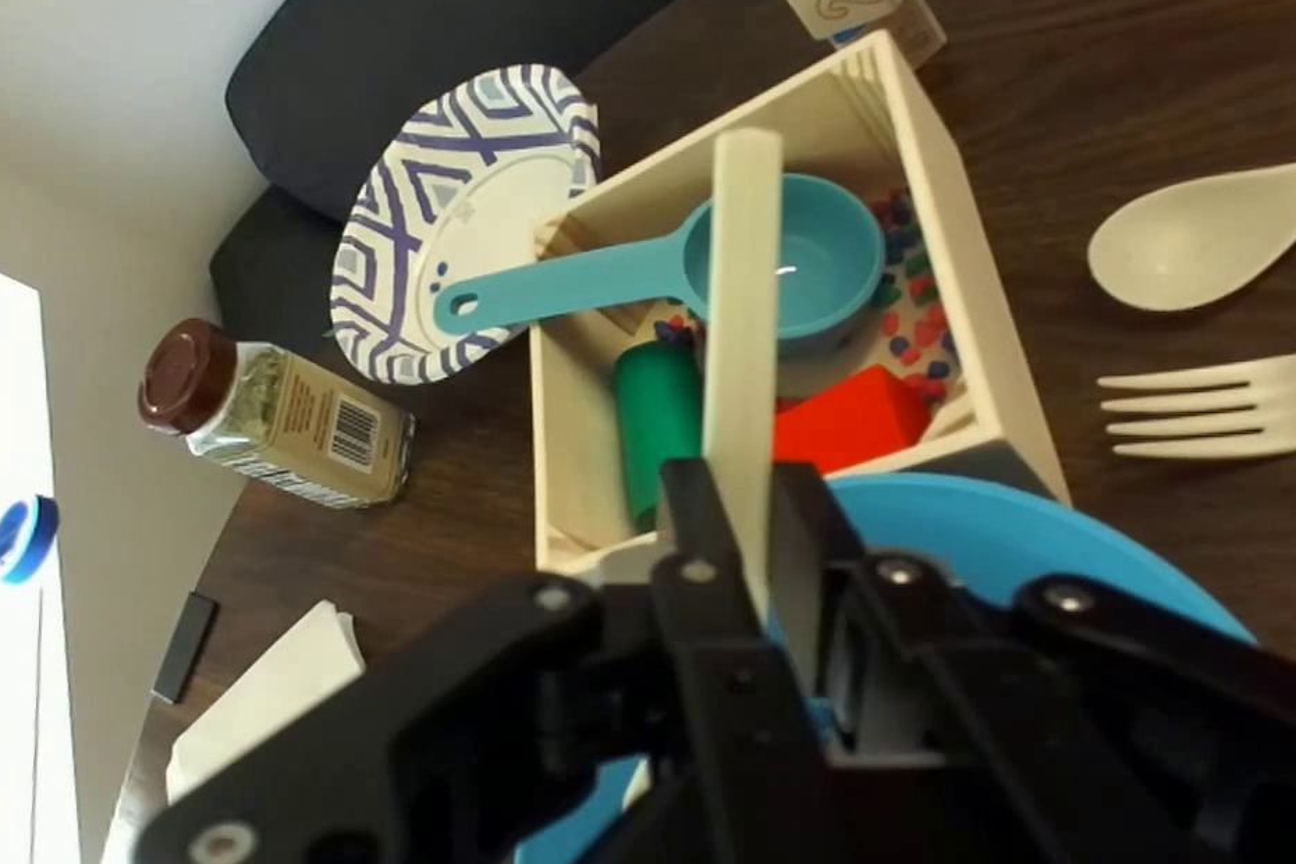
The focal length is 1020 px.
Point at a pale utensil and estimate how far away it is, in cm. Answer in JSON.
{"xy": [1271, 406], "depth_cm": 24.5}
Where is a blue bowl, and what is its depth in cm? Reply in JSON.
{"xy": [1005, 534], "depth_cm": 22.2}
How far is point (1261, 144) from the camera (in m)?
0.273
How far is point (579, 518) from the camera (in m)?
0.312
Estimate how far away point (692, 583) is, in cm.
12.6
